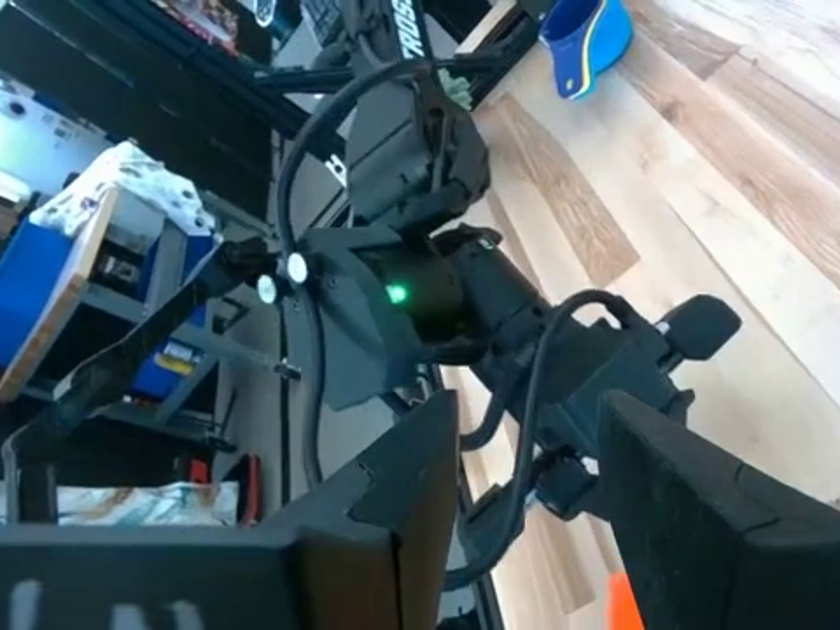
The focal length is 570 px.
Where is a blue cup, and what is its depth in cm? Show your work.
Position in the image: (587, 25)
Endpoints: (551, 54), (630, 29)
Apparent size = √((630 − 551)² + (54 − 29)²) = 83 px
Physical size ≈ 8.2 cm
Depth = focal length × physical size ÷ apparent size = 570 × 8.2 ÷ 83 = 56.3 cm
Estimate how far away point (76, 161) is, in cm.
478.4
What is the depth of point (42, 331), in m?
2.631
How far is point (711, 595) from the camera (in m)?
0.065
